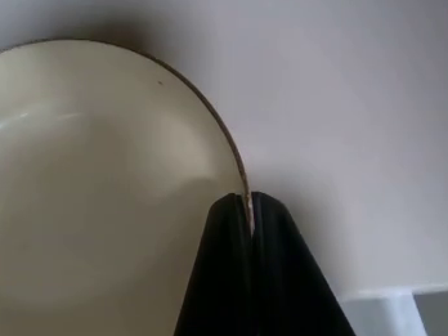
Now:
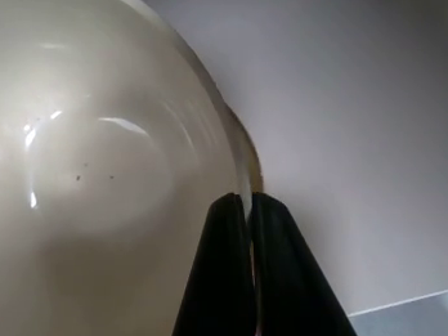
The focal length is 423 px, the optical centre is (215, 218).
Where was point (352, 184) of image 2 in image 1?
[398, 135]
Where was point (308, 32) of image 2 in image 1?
out of view
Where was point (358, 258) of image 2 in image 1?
[392, 225]
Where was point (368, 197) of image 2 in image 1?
[416, 154]
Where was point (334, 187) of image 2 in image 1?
[375, 134]
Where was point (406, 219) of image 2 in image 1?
out of view
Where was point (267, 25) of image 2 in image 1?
out of view
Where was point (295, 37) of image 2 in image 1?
out of view
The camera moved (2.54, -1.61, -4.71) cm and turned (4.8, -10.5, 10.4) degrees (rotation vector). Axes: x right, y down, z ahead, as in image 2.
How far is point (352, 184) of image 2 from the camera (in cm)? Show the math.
Same point in image 1: (398, 135)
Lens distortion: small
With the camera's turn undone = (398, 135) rotated by (-4.8, 10.5, -10.4) degrees = (477, 123)
Disparity in x = 477 - 352 = 125 px
Pixels from centre = 477 - 215 = 262 px
Depth = (focal length × move right - pixels from centre × move ahead) / disparity = (423 × 2.54 - 262 × (-4.71)) / 125 = (1074.42 - (-1234.02)) / 125 = 2308.44 / 125 = 18.5 cm
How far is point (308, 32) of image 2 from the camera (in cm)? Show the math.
Same point in image 1: out of view, so can't triangulate
Depth ≈ 20.6 cm
